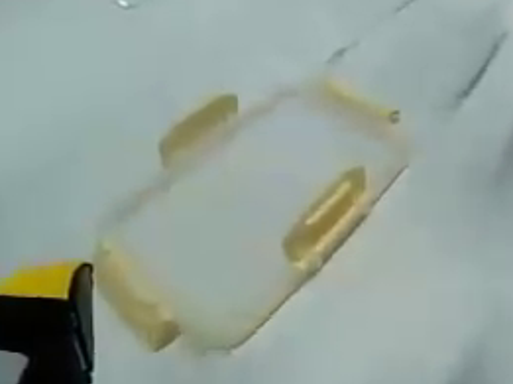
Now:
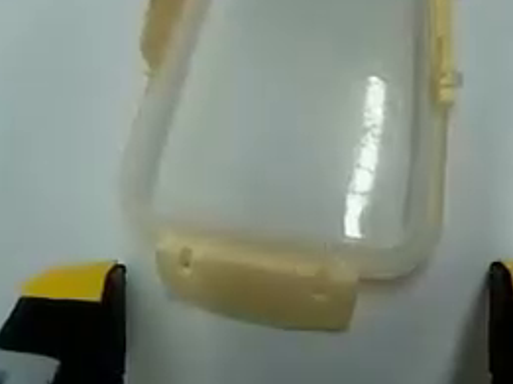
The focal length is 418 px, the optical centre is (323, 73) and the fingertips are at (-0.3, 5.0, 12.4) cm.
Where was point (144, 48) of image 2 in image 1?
[160, 150]
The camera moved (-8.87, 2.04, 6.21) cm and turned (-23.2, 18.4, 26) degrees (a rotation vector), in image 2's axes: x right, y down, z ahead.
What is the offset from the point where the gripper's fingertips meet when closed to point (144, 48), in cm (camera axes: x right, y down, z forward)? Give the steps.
Match in image 1: (160, 150)
Lens distortion: noticeable, but triangulation still works here
Corrected for the turn = (160, 150) rotated by (23.2, -18.4, -26) degrees = (11, 90)
Parallax in x = 11 - 144 = -133 px
Pixels from centre = 11 - 323 = -312 px
Depth = (focal length * move right - pixels from centre * move ahead) / parallax = (418 * (-8.87) - (-312) * 6.21) / (-133) = (-3707.66 - (-1937.52)) / (-133) = -1770.14 / (-133) = 13.3 cm
Right of the camera: about -6.1 cm
Down from the camera: about -0.8 cm
From the fingertips = (right, down, depth) - fingertips = (-6.1, -0.8, 13.3) - (-0.3, 5.0, 12.4) = (-5.8, -5.8, 0.9) cm
Is that point where the fingertips would close? no
